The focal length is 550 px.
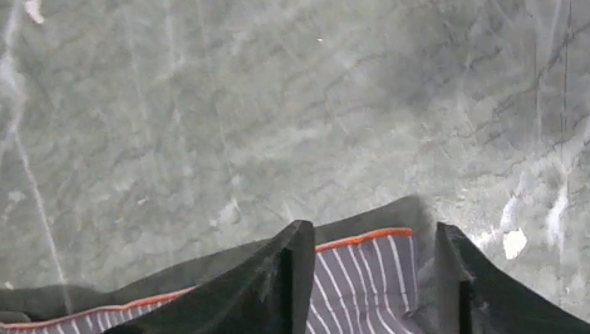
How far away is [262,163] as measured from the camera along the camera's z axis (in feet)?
0.67

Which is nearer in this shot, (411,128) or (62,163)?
(411,128)

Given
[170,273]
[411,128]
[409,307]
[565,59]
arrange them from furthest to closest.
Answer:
[170,273] > [409,307] > [411,128] > [565,59]

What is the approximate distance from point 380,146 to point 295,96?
3.4 cm

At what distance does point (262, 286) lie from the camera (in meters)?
0.10

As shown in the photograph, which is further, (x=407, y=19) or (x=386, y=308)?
(x=386, y=308)

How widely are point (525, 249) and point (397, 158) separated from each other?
0.175 feet

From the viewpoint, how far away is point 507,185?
0.554 feet

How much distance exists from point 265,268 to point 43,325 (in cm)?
20.9

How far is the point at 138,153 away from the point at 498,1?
0.15 metres

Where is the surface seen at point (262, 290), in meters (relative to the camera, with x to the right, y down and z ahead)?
(-0.005, 0.022, 0.101)

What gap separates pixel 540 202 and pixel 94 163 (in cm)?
17.6

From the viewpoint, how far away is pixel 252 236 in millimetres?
219

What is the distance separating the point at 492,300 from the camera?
8.5 centimetres

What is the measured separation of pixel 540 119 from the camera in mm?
157

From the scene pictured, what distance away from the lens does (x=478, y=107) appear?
164 millimetres

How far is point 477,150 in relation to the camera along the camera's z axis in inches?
6.65

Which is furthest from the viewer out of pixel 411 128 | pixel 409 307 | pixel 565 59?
pixel 409 307

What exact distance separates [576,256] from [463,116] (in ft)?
0.20

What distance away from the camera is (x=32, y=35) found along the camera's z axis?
0.23m

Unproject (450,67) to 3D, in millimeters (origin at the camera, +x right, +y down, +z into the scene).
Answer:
(48, -31, 164)

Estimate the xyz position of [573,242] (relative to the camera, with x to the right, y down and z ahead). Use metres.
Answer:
(0.091, 0.025, 0.166)
